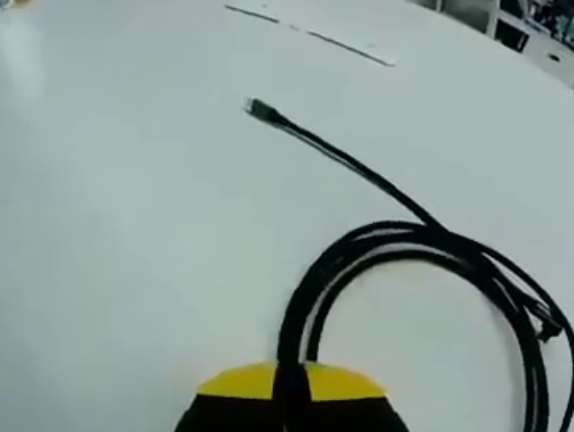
<question>Of the spot at (343, 181) and the spot at (489, 148), which sits deeper in the scene?</question>
<answer>spot at (489, 148)</answer>
<question>Okay, the spot at (378, 375) versus the spot at (154, 207): which one's closer to the camera?</question>
<answer>spot at (378, 375)</answer>
<question>Determine whether the spot at (363, 131) is located at a distance greater than 7 in from the camera.</question>
<answer>yes</answer>
<question>Hey, which is nearer the camera, the spot at (122, 99) or the spot at (309, 386)?</question>
<answer>spot at (309, 386)</answer>
<question>Q: distance between the spot at (309, 386) and the spot at (122, 99) in inches? A rough figure will do. Number only.</question>
<answer>10</answer>
